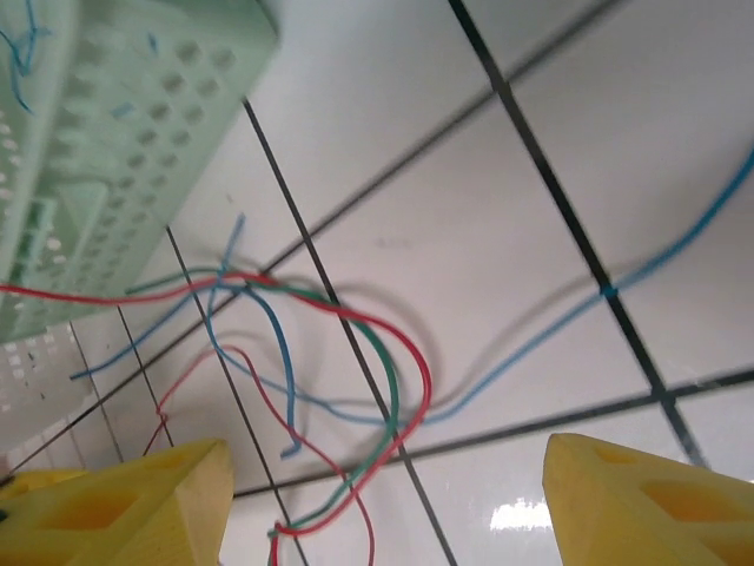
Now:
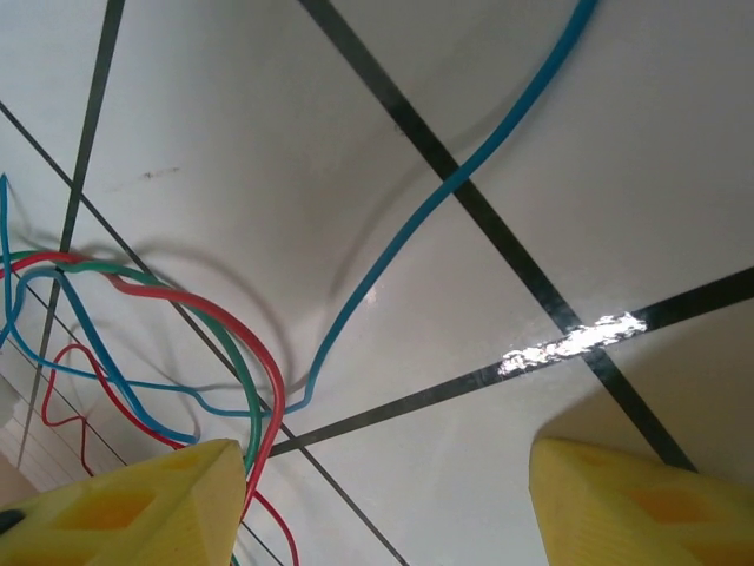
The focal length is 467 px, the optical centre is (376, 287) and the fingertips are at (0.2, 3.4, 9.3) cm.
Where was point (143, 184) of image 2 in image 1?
[372, 248]
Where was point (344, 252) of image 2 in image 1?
[512, 320]
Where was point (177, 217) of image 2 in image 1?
[388, 273]
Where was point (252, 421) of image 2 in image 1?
[387, 425]
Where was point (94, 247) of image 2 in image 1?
[295, 278]
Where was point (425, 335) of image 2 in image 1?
[555, 380]
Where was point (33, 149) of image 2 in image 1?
[285, 203]
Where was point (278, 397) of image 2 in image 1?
[423, 406]
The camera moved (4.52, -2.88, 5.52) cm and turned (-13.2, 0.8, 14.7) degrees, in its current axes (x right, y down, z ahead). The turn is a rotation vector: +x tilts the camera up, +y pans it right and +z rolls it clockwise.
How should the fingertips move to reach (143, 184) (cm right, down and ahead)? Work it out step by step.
In image 1: (372, 248)
Lens distortion: small
With the camera's turn undone = (372, 248) rotated by (13.2, -0.8, -14.7) degrees = (341, 140)
Parallax in x = 341 - 143 = 198 px
Pixels from centre = 341 - 376 = -35 px
Depth = (focal length * move right - pixels from centre * move ahead) / parallax = (467 * 4.52 - (-35) * 5.52) / 198 = (2110.84 - (-193.2)) / 198 = 2304.04 / 198 = 11.6 cm
Right of the camera = (x - centre x) * depth / focal length = (143 - 376) * 11.6 / 467 = -5.8 cm
Down from the camera = (y - centre y) * depth / focal length = (184 - 287) * 11.6 / 467 = -2.6 cm
From the fingertips = (right, down, depth) - fingertips = (-5.8, -2.6, 11.6) - (0.2, 3.4, 9.3) = (-6.0, -6.0, 2.3) cm
Would closing now pinch that exact spot? no
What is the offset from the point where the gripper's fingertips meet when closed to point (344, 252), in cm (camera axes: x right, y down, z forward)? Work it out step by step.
In image 1: (512, 320)
Lens distortion: small
With the camera's turn undone = (512, 320) rotated by (13.2, -0.8, -14.7) degrees = (498, 177)
Parallax in x = 498 - 344 = 154 px
Pixels from centre = 498 - 376 = 122 px
Depth = (focal length * move right - pixels from centre * move ahead) / parallax = (467 * 4.52 - 122 * 5.52) / 154 = (2110.84 - 673.44) / 154 = 1437.4 / 154 = 9.3 cm
Right of the camera = (x - centre x) * depth / focal length = (344 - 376) * 9.3 / 467 = -0.6 cm
Down from the camera = (y - centre y) * depth / focal length = (252 - 287) * 9.3 / 467 = -0.7 cm
From the fingertips = (right, down, depth) - fingertips = (-0.6, -0.7, 9.3) - (0.2, 3.4, 9.3) = (-0.8, -4.1, 0.0) cm
Would closing now pinch that exact spot? no
